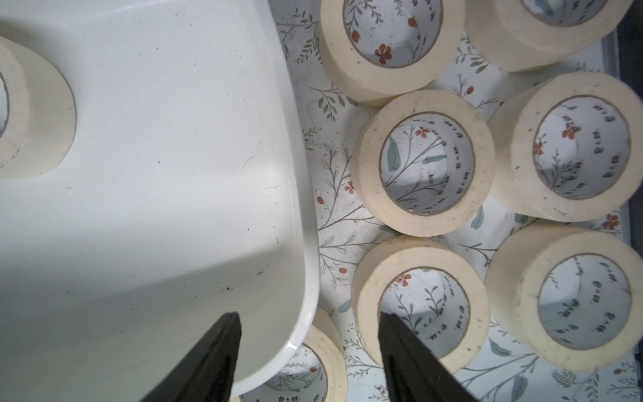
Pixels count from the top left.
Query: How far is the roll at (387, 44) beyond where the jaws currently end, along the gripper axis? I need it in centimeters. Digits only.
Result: 19.8
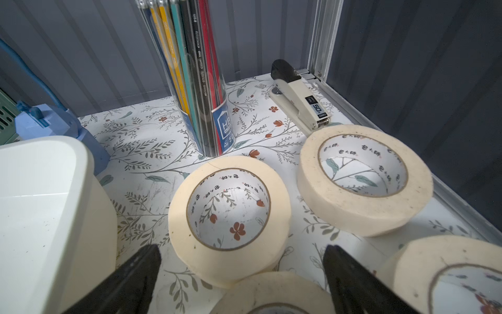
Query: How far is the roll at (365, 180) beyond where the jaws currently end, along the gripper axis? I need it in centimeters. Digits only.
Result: 11.4
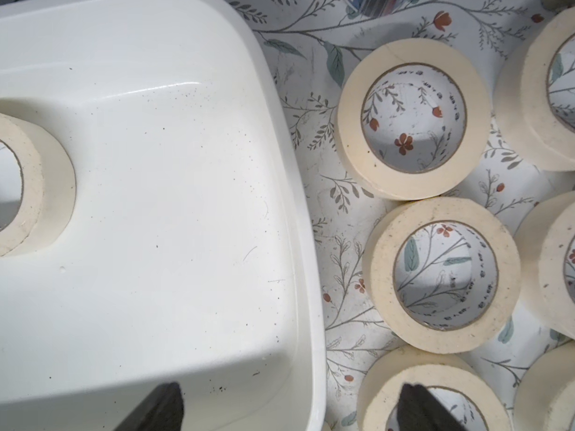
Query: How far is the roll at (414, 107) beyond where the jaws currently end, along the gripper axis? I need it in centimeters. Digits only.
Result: 23.4
